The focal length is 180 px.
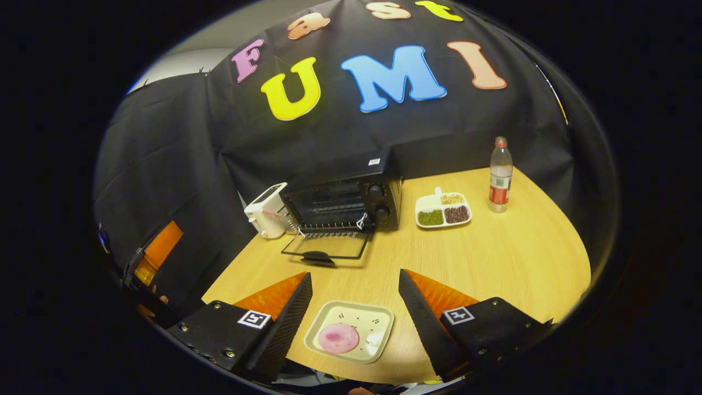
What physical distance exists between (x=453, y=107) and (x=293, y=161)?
695 mm

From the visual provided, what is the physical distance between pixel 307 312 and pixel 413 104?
0.734 m

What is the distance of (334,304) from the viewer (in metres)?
0.297

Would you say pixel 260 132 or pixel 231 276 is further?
pixel 260 132

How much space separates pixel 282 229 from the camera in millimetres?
648

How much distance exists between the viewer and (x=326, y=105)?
21.82 inches

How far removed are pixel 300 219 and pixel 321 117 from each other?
0.433 meters

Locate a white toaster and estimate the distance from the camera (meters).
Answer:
(266, 214), 0.587 meters

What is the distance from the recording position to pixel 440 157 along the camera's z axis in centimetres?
57.1

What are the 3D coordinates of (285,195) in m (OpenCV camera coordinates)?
(-0.205, -0.021, 0.509)

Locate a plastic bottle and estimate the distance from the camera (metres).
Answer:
(500, 175), 0.302 metres

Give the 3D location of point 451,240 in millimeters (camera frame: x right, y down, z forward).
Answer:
(235, 103, 359)

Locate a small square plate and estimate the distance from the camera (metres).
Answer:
(351,331), 0.232 metres

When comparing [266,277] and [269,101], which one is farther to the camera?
[269,101]

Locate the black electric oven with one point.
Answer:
(346, 200)

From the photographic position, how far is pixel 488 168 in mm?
534

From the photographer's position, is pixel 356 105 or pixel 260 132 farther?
pixel 260 132

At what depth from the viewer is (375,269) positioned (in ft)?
1.217

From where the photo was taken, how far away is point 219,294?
40.4 centimetres

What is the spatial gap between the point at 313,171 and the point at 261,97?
498 millimetres

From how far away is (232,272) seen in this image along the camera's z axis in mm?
515
